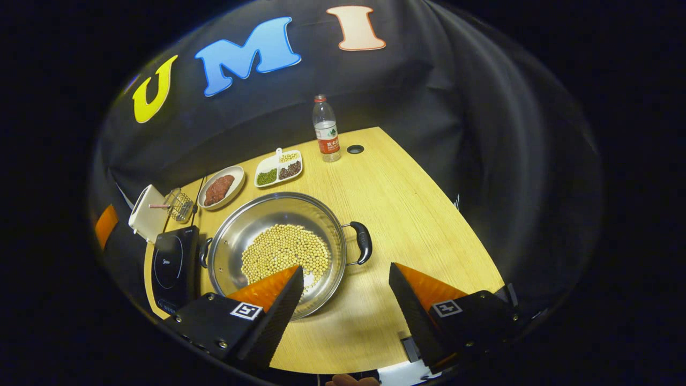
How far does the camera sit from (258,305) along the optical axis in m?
0.07

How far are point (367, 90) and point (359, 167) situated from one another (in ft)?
1.13

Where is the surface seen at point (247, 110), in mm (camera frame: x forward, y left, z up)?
(460, 337, 342)

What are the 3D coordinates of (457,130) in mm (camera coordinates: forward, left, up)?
(542, -461, 308)

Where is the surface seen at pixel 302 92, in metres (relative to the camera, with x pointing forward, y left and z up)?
(0.469, 0.140, 0.400)

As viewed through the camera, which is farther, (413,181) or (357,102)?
(357,102)

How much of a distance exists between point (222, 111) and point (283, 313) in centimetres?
67.7

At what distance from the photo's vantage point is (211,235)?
365 mm

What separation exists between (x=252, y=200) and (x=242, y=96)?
1.428ft

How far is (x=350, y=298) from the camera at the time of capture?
23.6 centimetres

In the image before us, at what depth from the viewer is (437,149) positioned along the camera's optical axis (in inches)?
24.97

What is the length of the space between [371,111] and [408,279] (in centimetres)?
64.1

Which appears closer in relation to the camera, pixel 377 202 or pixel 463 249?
pixel 463 249

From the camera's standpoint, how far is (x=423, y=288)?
9.3 cm

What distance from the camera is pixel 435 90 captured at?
0.48 meters

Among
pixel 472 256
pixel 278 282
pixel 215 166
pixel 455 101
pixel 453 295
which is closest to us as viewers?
pixel 453 295

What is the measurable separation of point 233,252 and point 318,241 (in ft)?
0.62

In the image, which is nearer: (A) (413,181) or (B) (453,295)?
(B) (453,295)

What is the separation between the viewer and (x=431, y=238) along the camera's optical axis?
0.958ft

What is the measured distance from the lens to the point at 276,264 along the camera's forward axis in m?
0.29

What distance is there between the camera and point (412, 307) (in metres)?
0.08

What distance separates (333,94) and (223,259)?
0.63m

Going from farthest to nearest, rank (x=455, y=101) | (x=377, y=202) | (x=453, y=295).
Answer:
(x=455, y=101), (x=377, y=202), (x=453, y=295)
